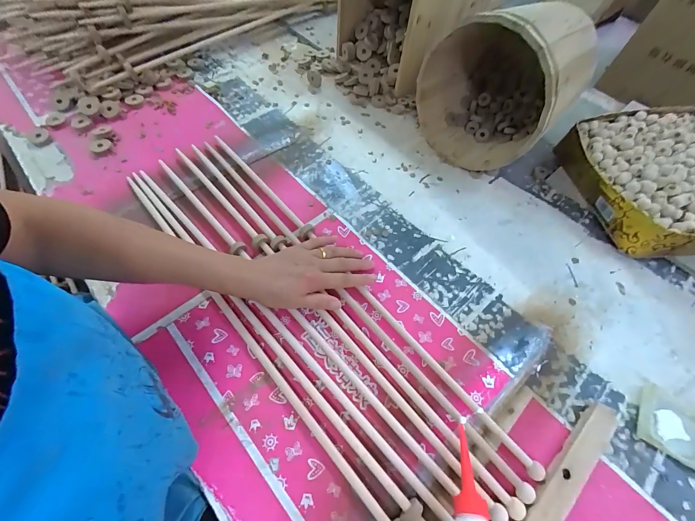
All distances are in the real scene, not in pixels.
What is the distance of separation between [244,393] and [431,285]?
0.973 ft

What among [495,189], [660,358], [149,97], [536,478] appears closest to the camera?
[536,478]

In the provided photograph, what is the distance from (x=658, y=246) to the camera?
1.468ft

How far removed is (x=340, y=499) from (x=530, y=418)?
0.245 metres

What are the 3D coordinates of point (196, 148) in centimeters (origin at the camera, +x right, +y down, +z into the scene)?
(-28.1, -20.8, 55.4)

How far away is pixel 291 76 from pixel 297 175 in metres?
0.322

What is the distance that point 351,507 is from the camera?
1.037 ft

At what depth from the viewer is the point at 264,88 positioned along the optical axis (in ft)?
2.235

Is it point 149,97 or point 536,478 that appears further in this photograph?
point 149,97

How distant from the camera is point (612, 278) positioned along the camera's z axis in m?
0.468

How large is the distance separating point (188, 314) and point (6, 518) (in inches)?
10.90

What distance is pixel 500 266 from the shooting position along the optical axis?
47.6 centimetres

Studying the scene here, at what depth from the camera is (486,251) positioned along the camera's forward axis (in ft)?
1.603

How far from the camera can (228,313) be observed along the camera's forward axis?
41.1cm

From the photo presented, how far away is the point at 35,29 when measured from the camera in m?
0.617

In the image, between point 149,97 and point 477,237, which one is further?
point 149,97

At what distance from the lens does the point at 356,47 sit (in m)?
0.678

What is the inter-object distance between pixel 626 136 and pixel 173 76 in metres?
0.913

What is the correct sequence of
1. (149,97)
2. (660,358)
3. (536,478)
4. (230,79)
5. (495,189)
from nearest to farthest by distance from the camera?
(536,478) < (660,358) < (495,189) < (149,97) < (230,79)

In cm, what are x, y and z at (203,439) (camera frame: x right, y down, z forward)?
(-16.5, 20.5, 34.0)

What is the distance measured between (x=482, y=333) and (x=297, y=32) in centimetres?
85.8

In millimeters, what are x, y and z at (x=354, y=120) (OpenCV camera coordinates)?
(15, -299, 635)
